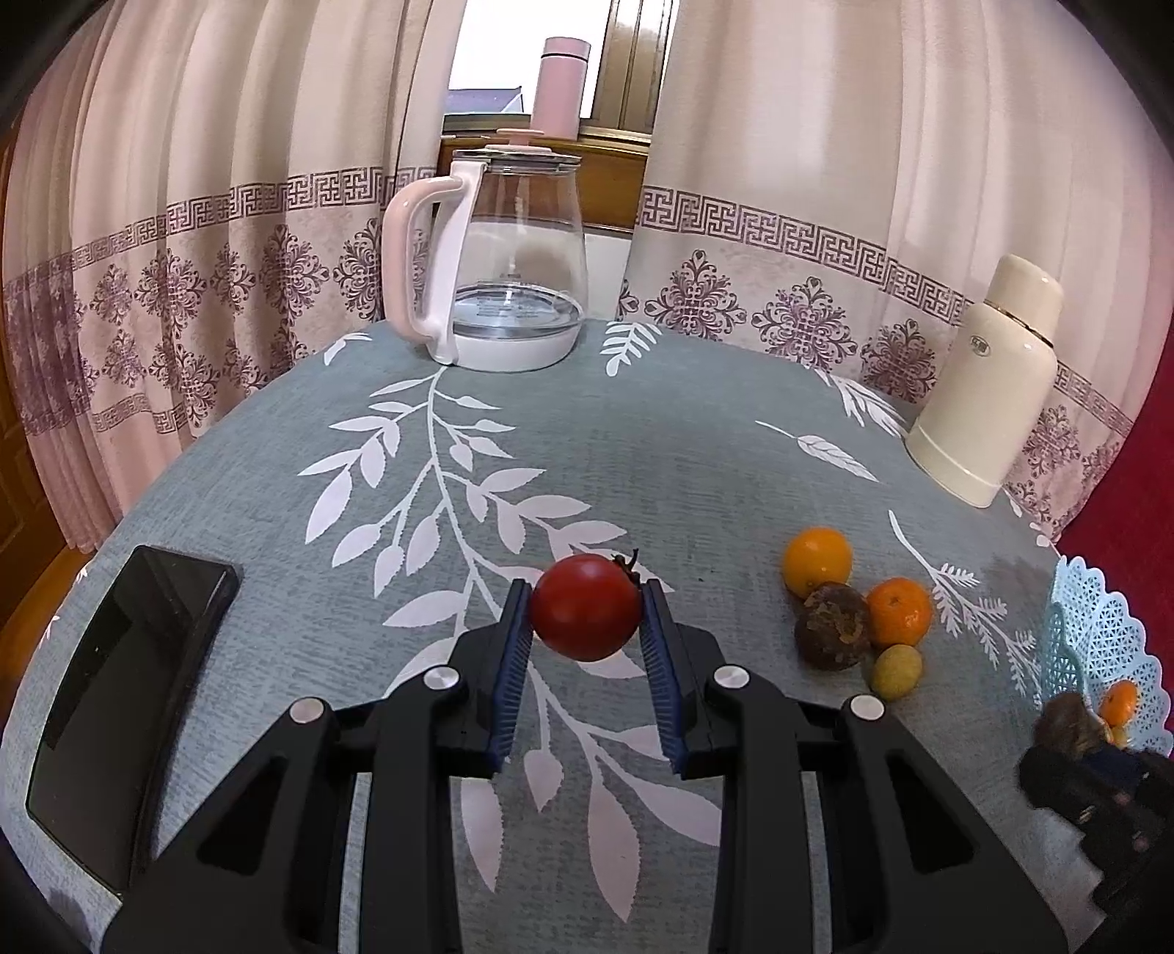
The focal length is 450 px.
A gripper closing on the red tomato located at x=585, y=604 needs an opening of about 3 centimetres.
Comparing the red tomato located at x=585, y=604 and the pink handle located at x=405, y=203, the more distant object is the pink handle.
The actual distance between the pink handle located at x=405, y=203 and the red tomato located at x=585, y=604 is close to 29 centimetres.
